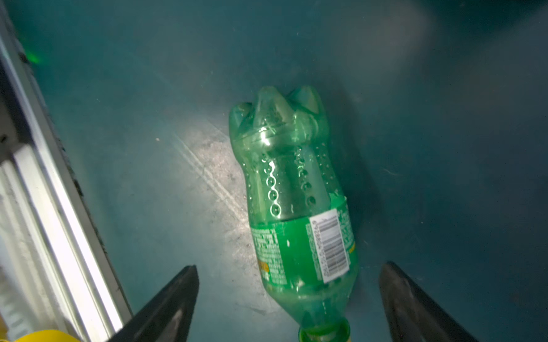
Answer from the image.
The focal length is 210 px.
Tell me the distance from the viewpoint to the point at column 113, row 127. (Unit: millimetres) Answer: 197 mm from the camera.
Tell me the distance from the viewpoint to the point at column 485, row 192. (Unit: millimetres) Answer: 138 mm from the camera.
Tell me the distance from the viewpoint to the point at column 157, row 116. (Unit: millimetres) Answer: 186 mm from the camera.
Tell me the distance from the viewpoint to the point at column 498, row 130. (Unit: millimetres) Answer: 133 mm from the camera.
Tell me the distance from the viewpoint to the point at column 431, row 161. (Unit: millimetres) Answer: 143 mm from the camera.
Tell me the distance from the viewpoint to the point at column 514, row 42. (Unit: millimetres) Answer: 127 mm from the camera.
